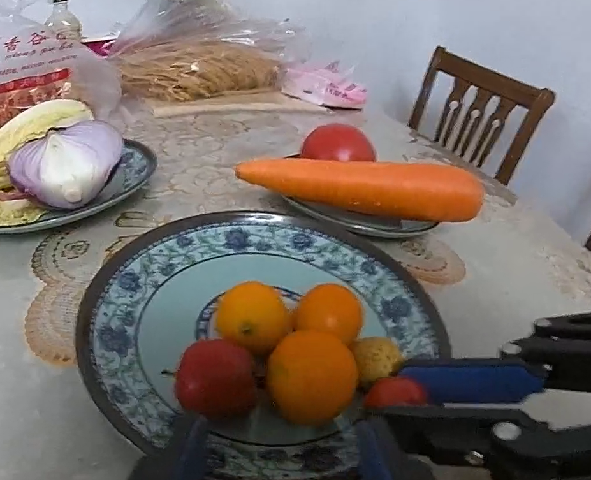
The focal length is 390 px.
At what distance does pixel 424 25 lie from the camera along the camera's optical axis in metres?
1.31

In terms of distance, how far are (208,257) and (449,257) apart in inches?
7.23

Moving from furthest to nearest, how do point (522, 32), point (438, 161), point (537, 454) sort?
point (522, 32)
point (438, 161)
point (537, 454)

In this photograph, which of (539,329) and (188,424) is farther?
(539,329)

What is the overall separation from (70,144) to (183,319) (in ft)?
0.55

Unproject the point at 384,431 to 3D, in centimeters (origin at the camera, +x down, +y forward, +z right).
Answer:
(5.1, 9.5, 2.5)

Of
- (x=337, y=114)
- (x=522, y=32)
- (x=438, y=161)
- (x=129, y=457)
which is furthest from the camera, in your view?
(x=522, y=32)

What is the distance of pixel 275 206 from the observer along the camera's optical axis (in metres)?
0.31

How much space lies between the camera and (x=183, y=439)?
0.09m

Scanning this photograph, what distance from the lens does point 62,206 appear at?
9.13 inches

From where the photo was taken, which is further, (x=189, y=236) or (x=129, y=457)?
(x=189, y=236)

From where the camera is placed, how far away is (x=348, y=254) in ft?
0.78

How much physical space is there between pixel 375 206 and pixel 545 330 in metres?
0.16

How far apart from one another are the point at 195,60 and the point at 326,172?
396mm

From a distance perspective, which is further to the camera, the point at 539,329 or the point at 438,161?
the point at 438,161

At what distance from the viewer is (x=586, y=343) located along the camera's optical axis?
11.5 centimetres

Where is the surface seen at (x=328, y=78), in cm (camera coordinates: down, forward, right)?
(-28.1, 63.0, 5.7)

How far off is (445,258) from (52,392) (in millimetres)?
274

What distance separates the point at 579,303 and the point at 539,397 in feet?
0.52

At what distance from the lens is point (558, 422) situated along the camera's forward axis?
16.6 cm

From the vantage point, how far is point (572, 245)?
397 mm

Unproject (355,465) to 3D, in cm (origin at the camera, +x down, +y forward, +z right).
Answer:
(7.8, 11.9, 2.2)

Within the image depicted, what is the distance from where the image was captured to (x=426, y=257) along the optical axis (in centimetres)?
28.3
